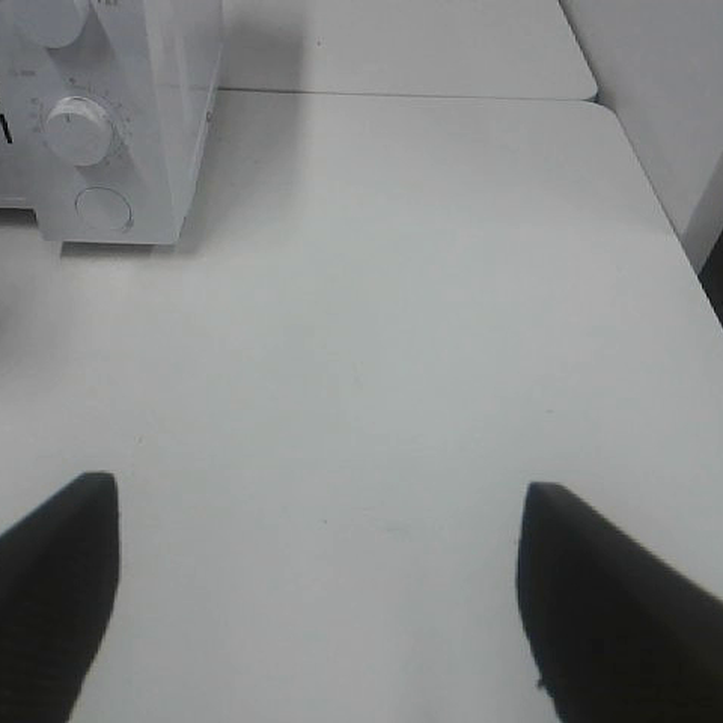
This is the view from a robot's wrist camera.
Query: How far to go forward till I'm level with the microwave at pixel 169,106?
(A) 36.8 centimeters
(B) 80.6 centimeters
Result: A
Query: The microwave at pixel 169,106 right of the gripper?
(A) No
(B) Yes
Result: A
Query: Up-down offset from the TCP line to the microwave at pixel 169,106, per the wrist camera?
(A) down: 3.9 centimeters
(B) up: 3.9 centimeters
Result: B
